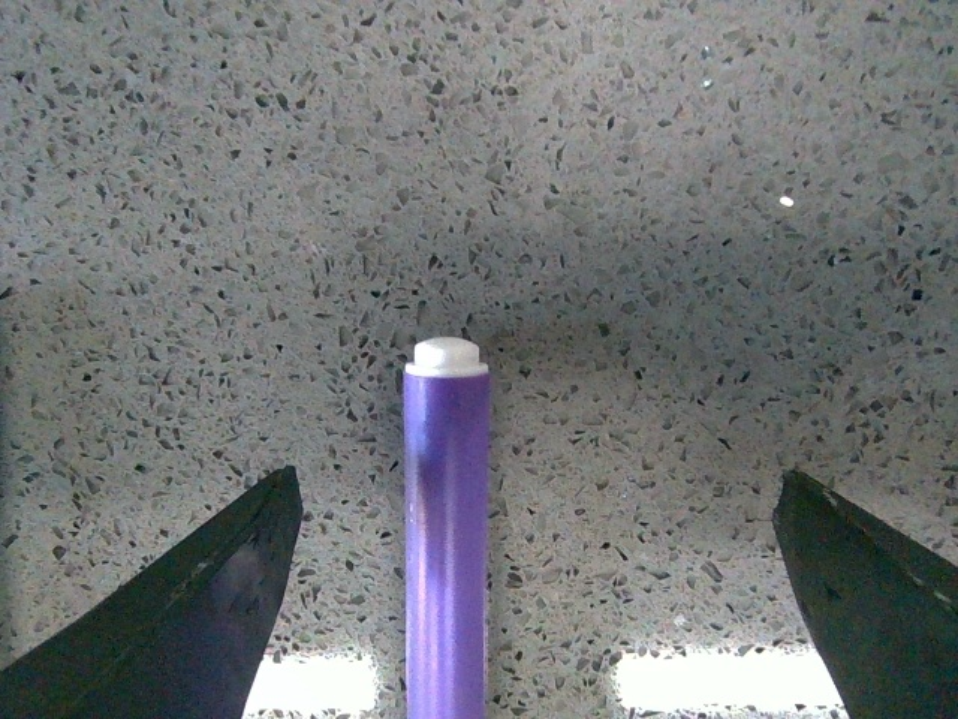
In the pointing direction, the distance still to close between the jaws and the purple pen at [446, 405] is 10 millimetres.
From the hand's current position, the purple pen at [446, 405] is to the left.
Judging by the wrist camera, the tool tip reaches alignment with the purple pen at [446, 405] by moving up.
